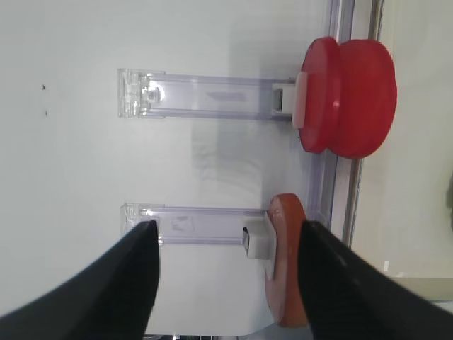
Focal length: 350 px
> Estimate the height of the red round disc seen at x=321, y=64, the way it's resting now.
0.084 m
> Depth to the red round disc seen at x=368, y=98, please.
0.220 m
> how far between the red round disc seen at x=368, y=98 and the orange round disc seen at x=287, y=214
0.092 m
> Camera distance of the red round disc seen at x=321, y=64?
0.221 m
